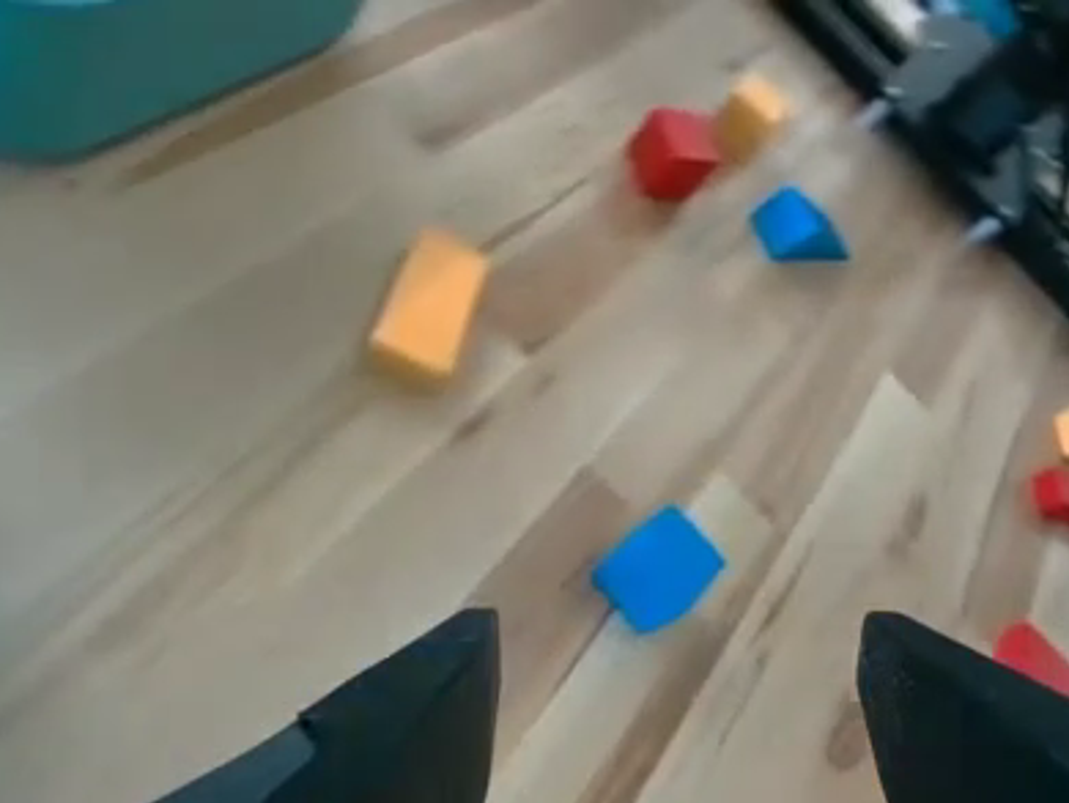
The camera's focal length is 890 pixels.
If a scanner read the photo column by column starting from the left, which would it reach first: the blue cube at 659,571 or the orange bar at 428,302? the orange bar
Suppose the blue cube at 659,571 gets packed so it sits right over the orange bar at 428,302. In the photo, does the blue cube at 659,571 move left or right? left
Reading the image from its top edge downward, does the blue cube at 659,571 come before the orange bar at 428,302? no
